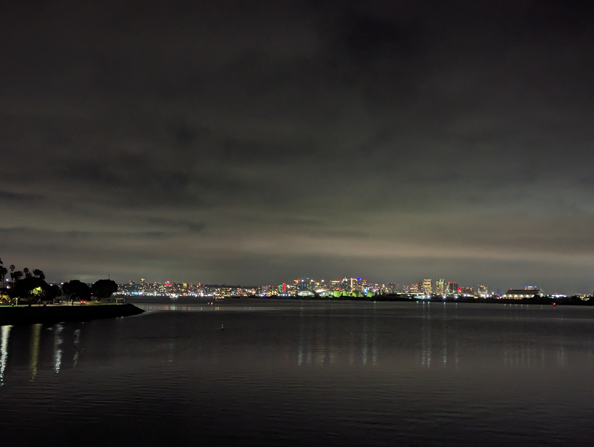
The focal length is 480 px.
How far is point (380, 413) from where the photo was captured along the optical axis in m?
17.8

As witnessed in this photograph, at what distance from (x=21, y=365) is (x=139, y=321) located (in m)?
50.3

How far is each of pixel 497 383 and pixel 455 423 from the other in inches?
366

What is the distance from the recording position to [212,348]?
39000 mm

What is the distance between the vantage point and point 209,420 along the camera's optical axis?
656 inches

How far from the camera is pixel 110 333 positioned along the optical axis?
53.9 meters

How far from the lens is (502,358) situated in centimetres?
3475

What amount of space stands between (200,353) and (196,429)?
20.8 metres

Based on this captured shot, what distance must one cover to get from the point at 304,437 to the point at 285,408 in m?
3.70

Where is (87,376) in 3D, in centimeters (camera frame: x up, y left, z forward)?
(-783, 1068, 2478)

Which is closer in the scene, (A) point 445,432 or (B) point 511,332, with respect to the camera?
(A) point 445,432

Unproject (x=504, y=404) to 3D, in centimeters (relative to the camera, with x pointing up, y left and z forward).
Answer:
(-740, -845, 1975)

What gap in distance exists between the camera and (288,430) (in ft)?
51.4

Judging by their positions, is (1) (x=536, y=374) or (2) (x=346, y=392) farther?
(1) (x=536, y=374)

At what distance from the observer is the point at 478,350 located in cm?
4009

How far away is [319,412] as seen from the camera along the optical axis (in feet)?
59.0

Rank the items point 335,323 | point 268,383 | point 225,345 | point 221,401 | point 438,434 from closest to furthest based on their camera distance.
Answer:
point 438,434
point 221,401
point 268,383
point 225,345
point 335,323

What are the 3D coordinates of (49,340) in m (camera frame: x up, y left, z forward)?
(-10.63, 22.43, 43.97)

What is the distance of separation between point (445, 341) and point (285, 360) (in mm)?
23023

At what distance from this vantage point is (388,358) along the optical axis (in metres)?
34.2

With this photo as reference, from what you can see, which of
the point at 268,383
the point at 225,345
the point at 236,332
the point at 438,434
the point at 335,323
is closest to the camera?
the point at 438,434

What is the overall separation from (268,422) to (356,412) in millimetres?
3540

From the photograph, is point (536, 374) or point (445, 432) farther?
point (536, 374)
